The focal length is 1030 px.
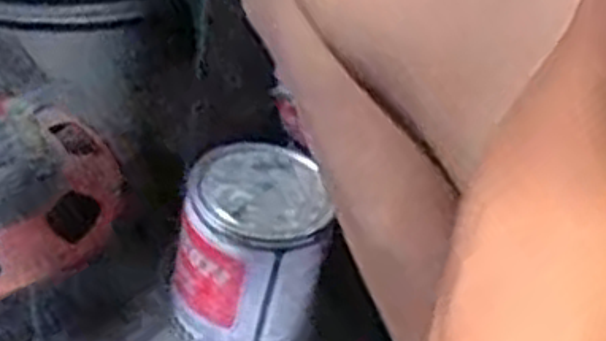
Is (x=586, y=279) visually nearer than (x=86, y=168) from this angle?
Yes

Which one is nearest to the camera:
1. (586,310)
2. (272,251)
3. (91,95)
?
(586,310)

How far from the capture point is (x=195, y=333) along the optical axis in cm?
73.9

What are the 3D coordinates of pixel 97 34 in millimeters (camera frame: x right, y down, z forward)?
(-202, -134, 1006)

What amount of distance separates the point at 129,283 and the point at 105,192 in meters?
0.070

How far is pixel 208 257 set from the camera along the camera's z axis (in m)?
0.707

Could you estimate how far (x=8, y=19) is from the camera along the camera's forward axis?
998 mm

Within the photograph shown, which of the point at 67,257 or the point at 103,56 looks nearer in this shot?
the point at 67,257

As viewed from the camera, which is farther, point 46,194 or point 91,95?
point 91,95

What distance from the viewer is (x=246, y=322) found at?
735 millimetres

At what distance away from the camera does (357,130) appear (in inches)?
19.53

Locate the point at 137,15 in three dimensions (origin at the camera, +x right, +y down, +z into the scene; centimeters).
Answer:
(-16.6, -15.5, 102.2)

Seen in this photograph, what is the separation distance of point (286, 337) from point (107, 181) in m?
0.176

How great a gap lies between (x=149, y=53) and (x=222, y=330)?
1.150ft

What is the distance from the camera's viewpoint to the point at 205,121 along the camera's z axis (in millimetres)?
917

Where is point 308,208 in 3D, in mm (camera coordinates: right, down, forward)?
(4, 26, 712)

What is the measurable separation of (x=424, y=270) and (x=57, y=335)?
33.1 centimetres

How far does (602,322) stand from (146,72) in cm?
70.2

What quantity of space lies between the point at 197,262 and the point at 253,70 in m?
0.265

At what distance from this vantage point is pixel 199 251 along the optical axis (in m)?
0.711

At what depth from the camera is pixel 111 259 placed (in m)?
0.730

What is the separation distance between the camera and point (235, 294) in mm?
717

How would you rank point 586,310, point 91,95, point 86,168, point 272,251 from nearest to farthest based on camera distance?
point 586,310, point 272,251, point 86,168, point 91,95
